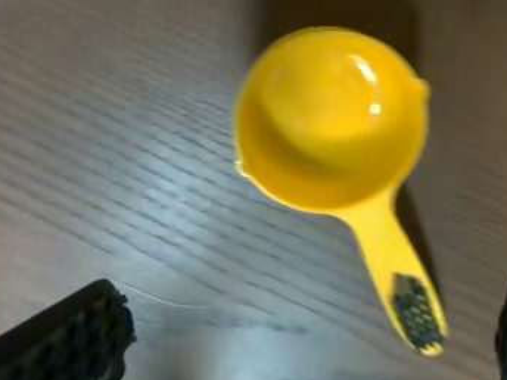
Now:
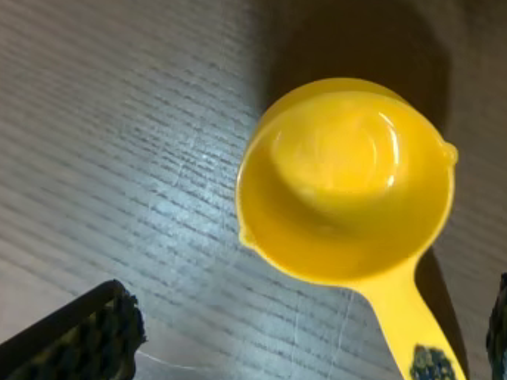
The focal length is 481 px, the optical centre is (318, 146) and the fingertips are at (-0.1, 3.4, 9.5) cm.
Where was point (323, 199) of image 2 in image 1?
[309, 140]
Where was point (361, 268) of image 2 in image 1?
[344, 198]
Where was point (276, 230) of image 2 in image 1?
[268, 165]
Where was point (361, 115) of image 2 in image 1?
[342, 62]
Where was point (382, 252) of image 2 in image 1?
[362, 183]
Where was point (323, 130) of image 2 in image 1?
[308, 76]
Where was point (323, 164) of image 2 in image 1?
[308, 107]
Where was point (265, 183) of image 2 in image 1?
[257, 122]
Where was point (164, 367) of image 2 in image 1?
[165, 306]
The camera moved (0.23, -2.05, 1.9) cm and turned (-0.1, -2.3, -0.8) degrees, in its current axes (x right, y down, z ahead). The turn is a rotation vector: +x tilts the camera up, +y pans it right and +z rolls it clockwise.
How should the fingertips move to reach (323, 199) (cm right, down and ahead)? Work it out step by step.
Same point in image 1: (309, 140)
Lens distortion: small
Without the rotation = (309, 140) rotated by (0.1, 2.3, 0.8) degrees = (328, 139)
Disparity in y = 139 - 199 = -60 px
Pixels from centre = 139 - 146 = -7 px
Depth = (focal length * move down - pixels from centre * move ahead) / disparity = (481 * (-2.05) - (-7) * 1.9) / (-60) = (-986.05 - (-13.3)) / (-60) = -972.75 / (-60) = 16.2 cm
Right of the camera = (x - centre x) * depth / focal length = (323 - 318) * 16.2 / 481 = 0.2 cm
Down from the camera = (y - centre y) * depth / focal length = (199 - 146) * 16.2 / 481 = 1.8 cm
Offset = (right, down, depth) - fingertips = (0.2, 1.8, 16.2) - (-0.1, 3.4, 9.5) = (0.3, -1.6, 6.7) cm
Is that point where the fingertips would close? no
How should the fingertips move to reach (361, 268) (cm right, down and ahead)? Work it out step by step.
Same point in image 1: (344, 198)
Lens distortion: small
Without the rotation = (344, 198) rotated by (0.1, 2.3, 0.8) degrees = (363, 198)
Disparity in y = 198 - 268 = -70 px
Pixels from centre = 198 - 146 = 52 px
Depth = (focal length * move down - pixels from centre * move ahead) / disparity = (481 * (-2.05) - 52 * 1.9) / (-70) = (-986.05 - 98.8) / (-70) = -1084.85 / (-70) = 15.5 cm
Right of the camera = (x - centre x) * depth / focal length = (361 - 318) * 15.5 / 481 = 1.4 cm
Down from the camera = (y - centre y) * depth / focal length = (268 - 146) * 15.5 / 481 = 3.9 cm
Offset = (right, down, depth) - fingertips = (1.4, 3.9, 15.5) - (-0.1, 3.4, 9.5) = (1.5, 0.5, 6.0) cm
Is that point where the fingertips would close? no
